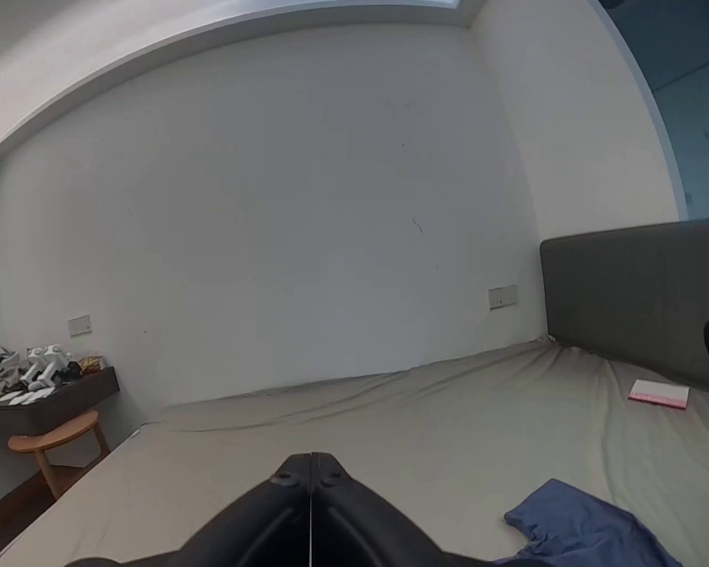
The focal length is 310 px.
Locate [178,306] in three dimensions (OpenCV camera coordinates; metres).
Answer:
(-0.816, 0.096, 1.299)

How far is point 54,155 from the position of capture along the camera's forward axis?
1.186 meters

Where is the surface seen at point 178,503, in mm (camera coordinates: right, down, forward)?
(-421, 540, 551)

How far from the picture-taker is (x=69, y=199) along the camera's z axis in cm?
121.2

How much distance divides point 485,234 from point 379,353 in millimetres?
773

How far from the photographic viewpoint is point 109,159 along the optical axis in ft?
4.086

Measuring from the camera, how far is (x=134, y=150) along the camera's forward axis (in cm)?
126.5

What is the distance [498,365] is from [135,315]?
1.708 meters

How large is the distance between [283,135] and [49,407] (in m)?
1.579

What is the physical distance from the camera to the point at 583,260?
3.739ft

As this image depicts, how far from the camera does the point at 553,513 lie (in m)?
0.377

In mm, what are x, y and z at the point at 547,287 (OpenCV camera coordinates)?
(985, -7, 1414)

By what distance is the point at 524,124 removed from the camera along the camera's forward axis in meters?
1.377

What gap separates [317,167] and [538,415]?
1.290 m

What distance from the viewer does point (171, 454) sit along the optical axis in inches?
31.62

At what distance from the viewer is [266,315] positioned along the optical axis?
4.408 ft

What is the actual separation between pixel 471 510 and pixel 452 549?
10.7cm

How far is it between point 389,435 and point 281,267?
33.24 inches
